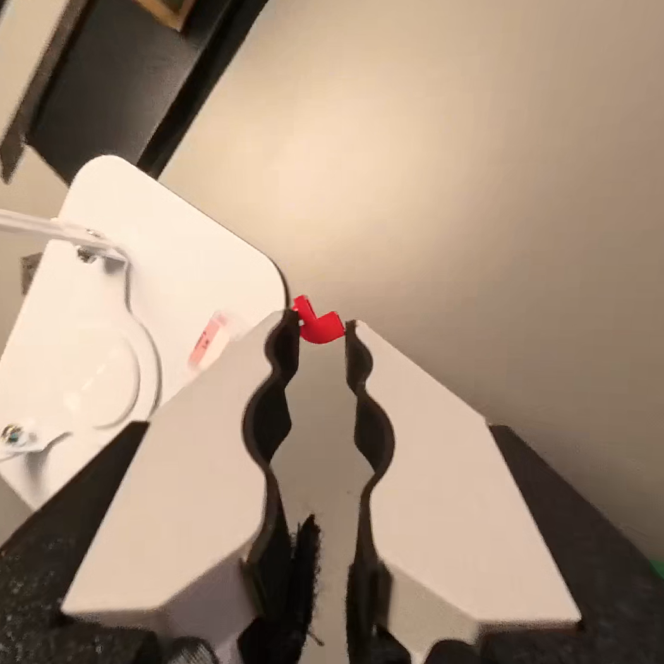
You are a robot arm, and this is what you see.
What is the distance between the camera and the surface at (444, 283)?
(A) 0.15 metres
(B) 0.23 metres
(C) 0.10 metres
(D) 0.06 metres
(B) 0.23 metres
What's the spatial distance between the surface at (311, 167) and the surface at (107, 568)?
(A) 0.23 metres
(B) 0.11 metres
(A) 0.23 metres
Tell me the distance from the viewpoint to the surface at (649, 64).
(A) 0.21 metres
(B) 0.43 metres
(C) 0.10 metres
(A) 0.21 metres
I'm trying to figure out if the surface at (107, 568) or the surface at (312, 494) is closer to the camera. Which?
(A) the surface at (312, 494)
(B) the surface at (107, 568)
(B) the surface at (107, 568)
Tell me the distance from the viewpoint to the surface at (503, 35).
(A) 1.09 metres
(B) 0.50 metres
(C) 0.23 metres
(C) 0.23 metres
